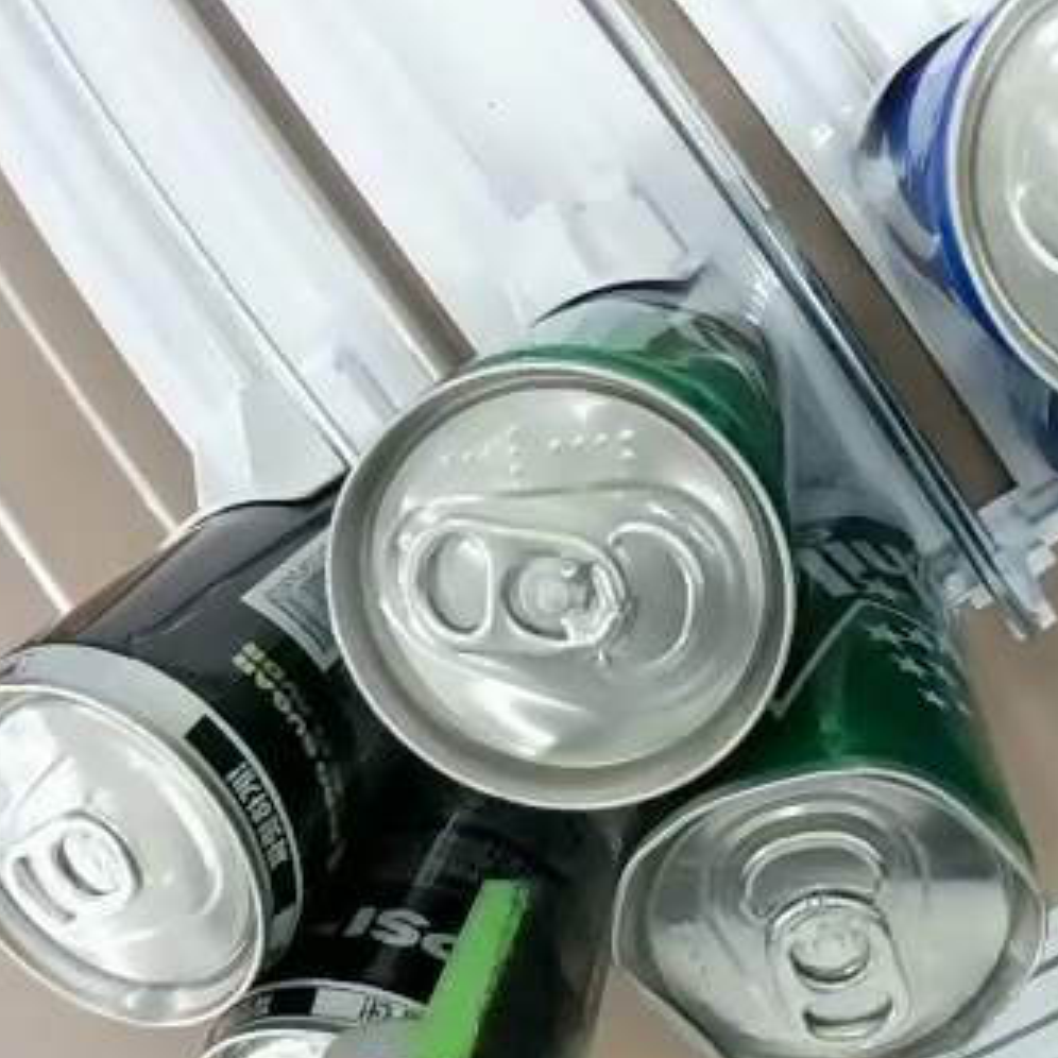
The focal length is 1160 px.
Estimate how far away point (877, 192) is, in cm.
23.0
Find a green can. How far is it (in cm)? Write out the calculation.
Pixel: (556, 556)
Edges: (330, 568), (785, 535)
Size in pixels = √((785 - 330)² + (568 - 535)²) = 456 px
Actual size ≈ 5.0 cm
Distance = focal length × actual size / size in pixels = 1160 × 5.0 / 456 = 12.7 cm
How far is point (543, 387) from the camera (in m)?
0.116
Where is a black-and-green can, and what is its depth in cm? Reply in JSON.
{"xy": [833, 913], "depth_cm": 13.0}
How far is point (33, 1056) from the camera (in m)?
0.350
